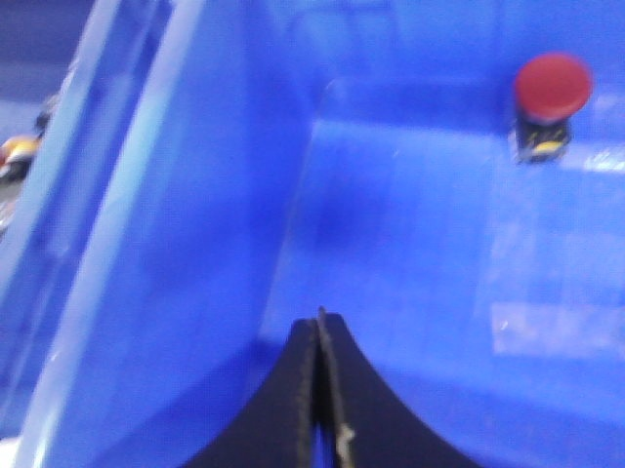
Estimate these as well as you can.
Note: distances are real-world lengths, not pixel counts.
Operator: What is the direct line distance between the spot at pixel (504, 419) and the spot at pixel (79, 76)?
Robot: It's about 30.4 cm.
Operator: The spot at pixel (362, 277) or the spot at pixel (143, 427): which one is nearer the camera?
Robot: It looks like the spot at pixel (143, 427) is nearer.
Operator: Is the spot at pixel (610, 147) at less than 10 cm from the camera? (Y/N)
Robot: N
